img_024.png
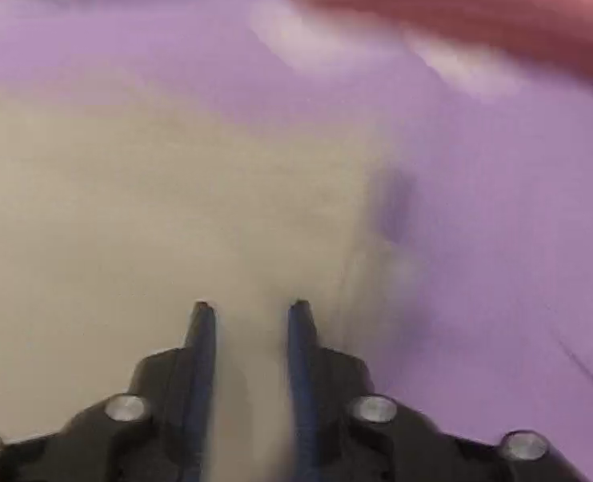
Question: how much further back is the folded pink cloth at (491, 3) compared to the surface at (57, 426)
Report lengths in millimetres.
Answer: ~70mm

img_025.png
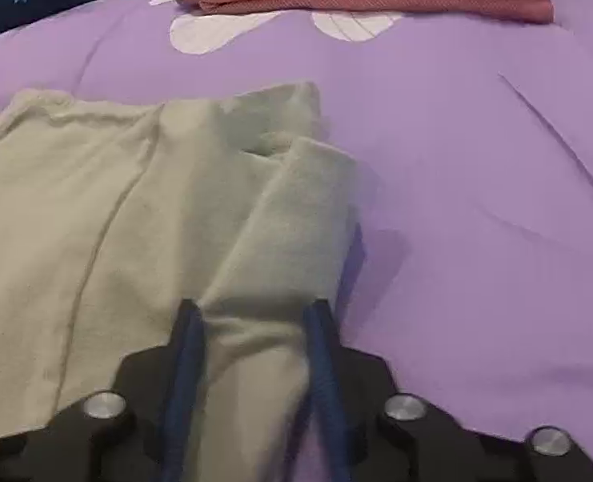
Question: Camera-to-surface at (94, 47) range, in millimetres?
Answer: ~255mm

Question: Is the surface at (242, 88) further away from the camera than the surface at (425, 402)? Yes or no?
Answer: Yes

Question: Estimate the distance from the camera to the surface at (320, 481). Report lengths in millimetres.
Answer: ~99mm

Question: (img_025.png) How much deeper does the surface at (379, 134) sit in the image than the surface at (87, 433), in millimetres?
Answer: ~91mm

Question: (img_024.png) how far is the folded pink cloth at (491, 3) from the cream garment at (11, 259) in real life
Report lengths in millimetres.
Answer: ~235mm

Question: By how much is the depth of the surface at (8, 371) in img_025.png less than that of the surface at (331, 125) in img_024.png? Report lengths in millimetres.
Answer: 70mm

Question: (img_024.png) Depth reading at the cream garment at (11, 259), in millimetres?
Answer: ~172mm

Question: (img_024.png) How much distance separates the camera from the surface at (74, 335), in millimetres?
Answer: ~143mm

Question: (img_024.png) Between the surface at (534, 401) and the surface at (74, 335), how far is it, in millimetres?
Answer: ~135mm

